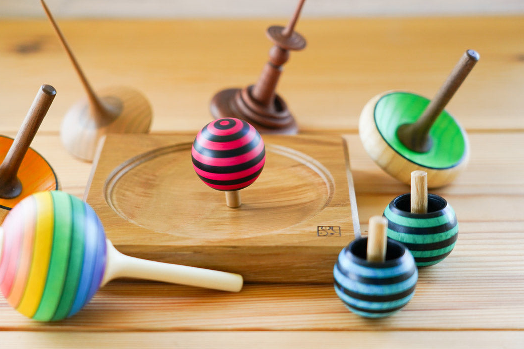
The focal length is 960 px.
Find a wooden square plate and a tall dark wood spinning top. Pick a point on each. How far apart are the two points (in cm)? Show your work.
Wooden square plate: at (216, 231), depth ~ 41.6 cm
Tall dark wood spinning top: at (263, 91), depth ~ 51.1 cm
Gap across the image ~ 7.1 cm
Depth gap = 51.1 - 41.6 = 9.5 cm
Distance = sqrt(gap across the image**2 + depth gap**2) = sqrt(7.1**2 + 9.5**2) = 11.9 cm
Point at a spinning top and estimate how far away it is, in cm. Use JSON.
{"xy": [67, 258], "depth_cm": 36.1}
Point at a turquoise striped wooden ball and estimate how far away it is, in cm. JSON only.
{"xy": [375, 279], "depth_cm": 36.7}
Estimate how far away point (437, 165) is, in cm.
46.2
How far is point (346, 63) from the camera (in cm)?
61.2
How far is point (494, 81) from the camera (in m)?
0.58
